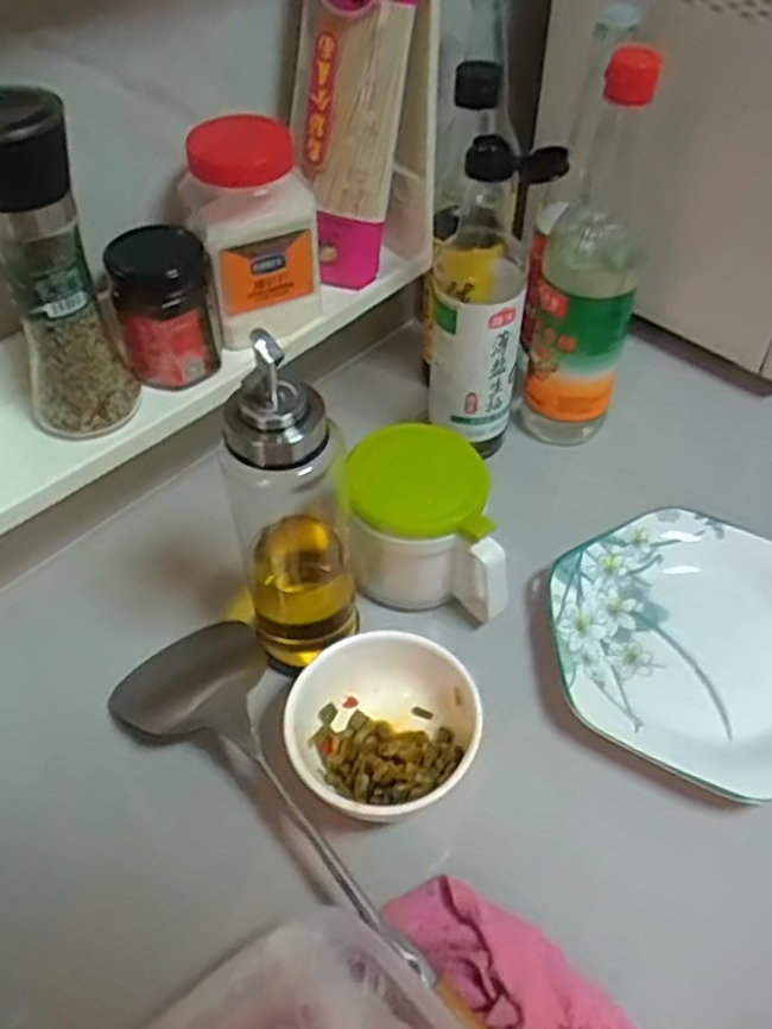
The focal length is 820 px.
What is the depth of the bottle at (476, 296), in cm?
60.1
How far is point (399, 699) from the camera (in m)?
0.453
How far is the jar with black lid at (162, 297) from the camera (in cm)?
52.0
